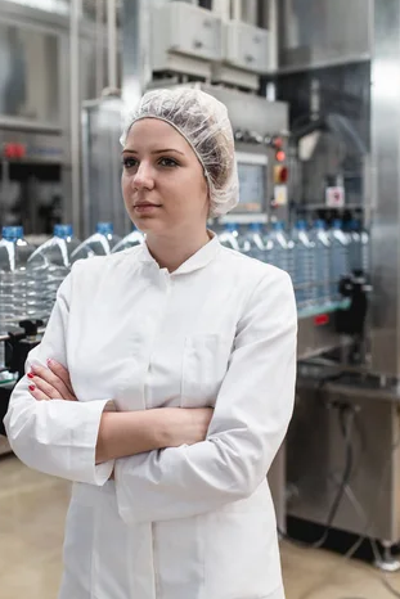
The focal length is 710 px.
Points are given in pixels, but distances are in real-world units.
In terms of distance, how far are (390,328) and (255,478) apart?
64.4 inches

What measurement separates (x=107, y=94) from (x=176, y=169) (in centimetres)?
188

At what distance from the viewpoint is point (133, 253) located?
1.31 m

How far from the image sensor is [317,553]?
9.34 feet

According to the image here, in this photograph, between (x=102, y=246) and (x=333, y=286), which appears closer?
(x=102, y=246)

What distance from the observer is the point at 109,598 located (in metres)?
1.17

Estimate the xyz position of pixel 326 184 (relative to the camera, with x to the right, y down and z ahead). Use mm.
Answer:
(517, -473, 2903)

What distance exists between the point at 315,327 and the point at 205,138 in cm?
125

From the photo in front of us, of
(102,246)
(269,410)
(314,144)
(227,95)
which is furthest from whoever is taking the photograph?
(314,144)

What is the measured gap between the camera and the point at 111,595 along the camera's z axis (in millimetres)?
1165

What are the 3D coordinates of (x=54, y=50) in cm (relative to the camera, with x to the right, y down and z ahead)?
(-76, -130, 366)

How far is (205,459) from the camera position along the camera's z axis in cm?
106

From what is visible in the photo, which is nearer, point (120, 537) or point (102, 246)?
point (120, 537)

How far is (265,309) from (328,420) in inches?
71.5

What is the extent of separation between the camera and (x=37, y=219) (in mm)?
3711

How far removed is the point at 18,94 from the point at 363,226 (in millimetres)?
1901

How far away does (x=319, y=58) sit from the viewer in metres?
2.74

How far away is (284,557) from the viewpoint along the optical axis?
9.17ft

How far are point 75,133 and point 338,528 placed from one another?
7.77ft

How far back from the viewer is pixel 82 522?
1.22 metres

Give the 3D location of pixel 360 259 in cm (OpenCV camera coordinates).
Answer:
(63, -16, 277)

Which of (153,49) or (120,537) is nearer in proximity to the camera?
(120,537)

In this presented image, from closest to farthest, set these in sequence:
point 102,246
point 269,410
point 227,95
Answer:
point 269,410 → point 102,246 → point 227,95
